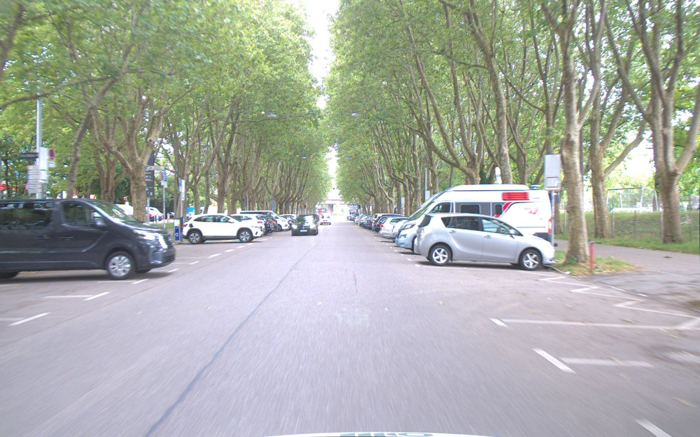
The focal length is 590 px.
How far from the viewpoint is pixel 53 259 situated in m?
14.0

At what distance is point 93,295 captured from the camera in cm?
1154

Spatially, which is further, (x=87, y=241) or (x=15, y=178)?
(x=15, y=178)

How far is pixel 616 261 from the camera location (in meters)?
18.4

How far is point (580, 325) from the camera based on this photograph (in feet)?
28.9

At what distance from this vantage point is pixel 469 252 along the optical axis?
715 inches

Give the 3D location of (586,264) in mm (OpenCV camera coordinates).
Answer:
(7028, 1445, 17894)

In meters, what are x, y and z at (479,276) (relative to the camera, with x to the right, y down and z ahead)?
(3.21, 1.53, 15.31)

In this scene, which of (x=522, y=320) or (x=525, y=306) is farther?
(x=525, y=306)

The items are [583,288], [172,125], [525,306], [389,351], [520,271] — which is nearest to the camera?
[389,351]

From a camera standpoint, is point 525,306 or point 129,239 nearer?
point 525,306

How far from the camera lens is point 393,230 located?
94.2ft

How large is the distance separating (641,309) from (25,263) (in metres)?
13.0

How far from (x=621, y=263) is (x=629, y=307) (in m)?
7.72

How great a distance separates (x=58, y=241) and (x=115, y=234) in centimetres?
131

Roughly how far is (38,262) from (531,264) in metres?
13.6

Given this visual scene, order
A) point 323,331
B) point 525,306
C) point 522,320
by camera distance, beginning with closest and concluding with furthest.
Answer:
1. point 323,331
2. point 522,320
3. point 525,306

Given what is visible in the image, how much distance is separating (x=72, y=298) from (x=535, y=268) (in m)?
12.9

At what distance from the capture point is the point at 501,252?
18158 mm

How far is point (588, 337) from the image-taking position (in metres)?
7.86

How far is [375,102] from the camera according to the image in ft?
167

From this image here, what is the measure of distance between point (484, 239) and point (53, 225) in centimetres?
1193

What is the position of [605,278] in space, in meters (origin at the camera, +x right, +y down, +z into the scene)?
(6.77, 1.64, 16.01)
